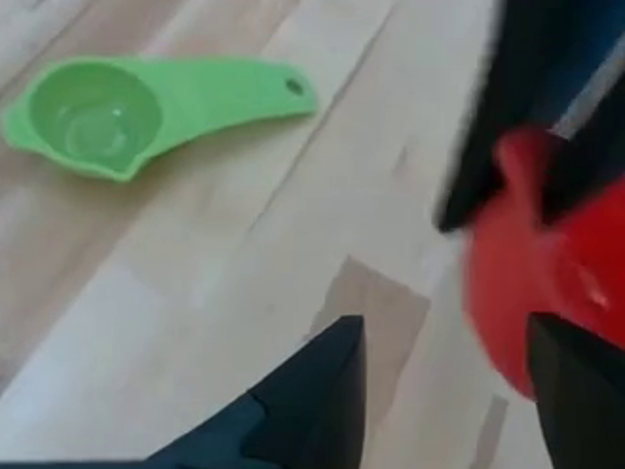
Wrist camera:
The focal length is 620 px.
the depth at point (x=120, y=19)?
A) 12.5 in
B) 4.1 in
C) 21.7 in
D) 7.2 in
A)
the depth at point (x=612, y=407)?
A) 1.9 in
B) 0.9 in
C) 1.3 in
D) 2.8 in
D)
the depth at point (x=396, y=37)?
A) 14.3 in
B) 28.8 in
A)
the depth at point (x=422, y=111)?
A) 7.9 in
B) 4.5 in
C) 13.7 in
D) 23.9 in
C)
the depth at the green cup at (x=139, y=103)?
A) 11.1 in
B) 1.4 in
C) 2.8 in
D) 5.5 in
A)
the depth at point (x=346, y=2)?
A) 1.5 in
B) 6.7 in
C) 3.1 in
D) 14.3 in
D)
